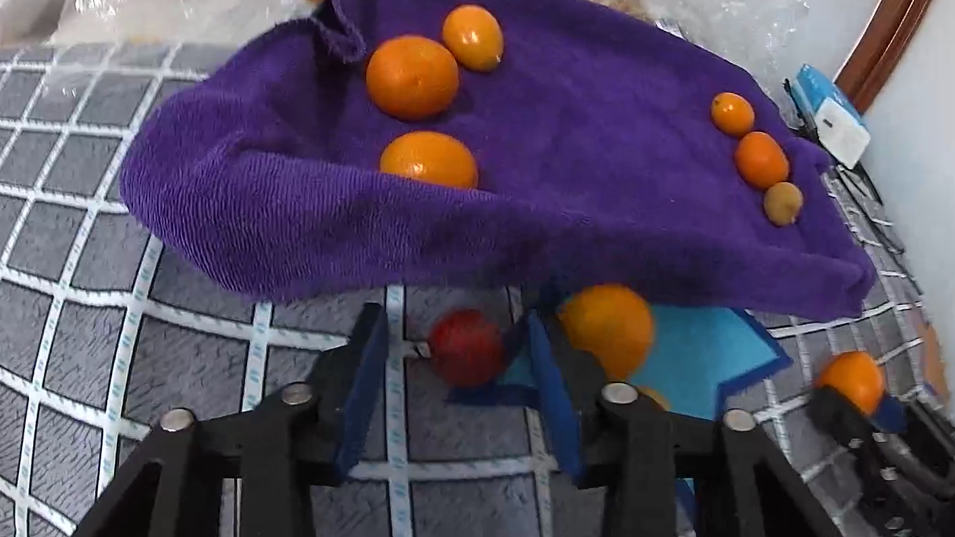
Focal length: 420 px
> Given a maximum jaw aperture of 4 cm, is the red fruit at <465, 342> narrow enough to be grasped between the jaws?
Yes
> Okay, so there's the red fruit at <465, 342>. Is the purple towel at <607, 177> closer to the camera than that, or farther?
Farther
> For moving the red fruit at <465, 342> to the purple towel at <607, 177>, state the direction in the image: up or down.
Up
